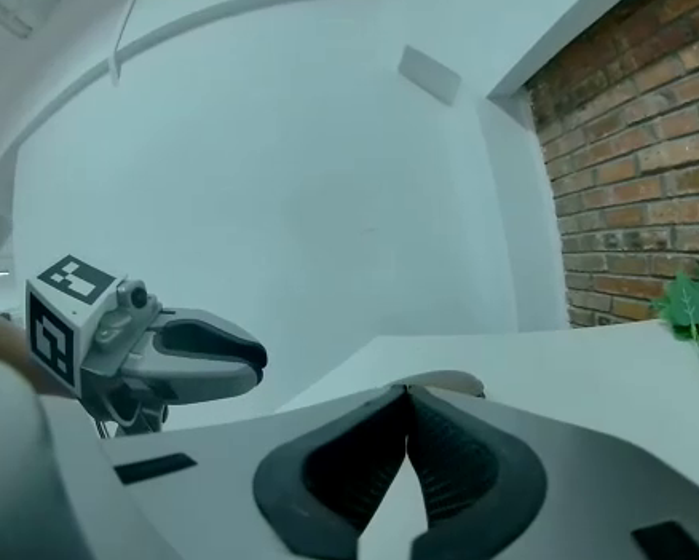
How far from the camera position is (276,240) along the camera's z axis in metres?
0.746

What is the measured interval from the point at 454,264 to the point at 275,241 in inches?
22.66

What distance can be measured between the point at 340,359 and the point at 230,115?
2.944 ft

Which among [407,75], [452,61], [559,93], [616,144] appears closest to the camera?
[616,144]

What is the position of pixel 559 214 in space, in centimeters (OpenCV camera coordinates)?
(62.3, -19.5, 53.3)

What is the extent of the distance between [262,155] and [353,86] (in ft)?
1.254

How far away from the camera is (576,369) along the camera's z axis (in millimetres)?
258

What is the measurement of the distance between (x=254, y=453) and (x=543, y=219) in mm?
830

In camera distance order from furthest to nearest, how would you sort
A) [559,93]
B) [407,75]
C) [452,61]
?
[407,75]
[452,61]
[559,93]

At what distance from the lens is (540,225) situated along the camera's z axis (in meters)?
0.572

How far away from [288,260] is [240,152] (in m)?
0.392

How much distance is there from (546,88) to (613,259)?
536 millimetres

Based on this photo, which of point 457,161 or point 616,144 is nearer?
point 616,144

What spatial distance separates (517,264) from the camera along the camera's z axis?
593 millimetres

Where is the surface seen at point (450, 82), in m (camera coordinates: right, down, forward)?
(0.297, -0.644, 0.586)

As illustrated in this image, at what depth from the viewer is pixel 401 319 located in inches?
29.89

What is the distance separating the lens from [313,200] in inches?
28.73

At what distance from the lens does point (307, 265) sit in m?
0.750

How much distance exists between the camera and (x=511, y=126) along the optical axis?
54.5 cm

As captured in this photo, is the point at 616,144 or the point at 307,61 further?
the point at 307,61

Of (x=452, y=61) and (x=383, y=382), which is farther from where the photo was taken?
(x=452, y=61)

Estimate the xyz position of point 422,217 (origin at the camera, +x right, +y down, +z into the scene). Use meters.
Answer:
(0.227, -0.200, 0.725)

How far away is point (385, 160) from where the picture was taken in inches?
27.95
